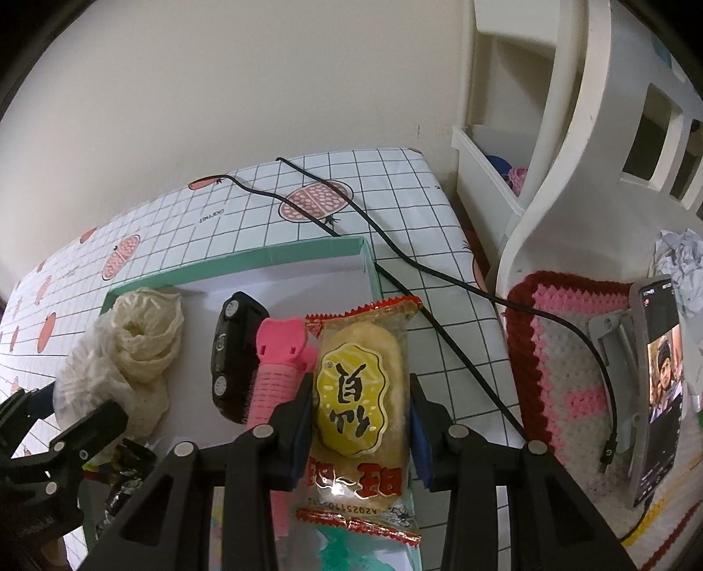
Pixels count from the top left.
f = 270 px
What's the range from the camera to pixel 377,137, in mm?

It's about 343 millimeters away.

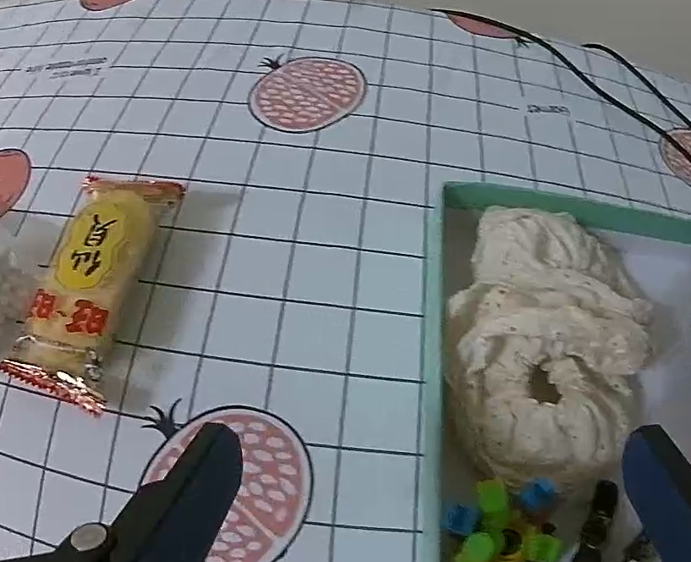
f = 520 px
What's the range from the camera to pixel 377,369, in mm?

It's about 205 millimeters away.

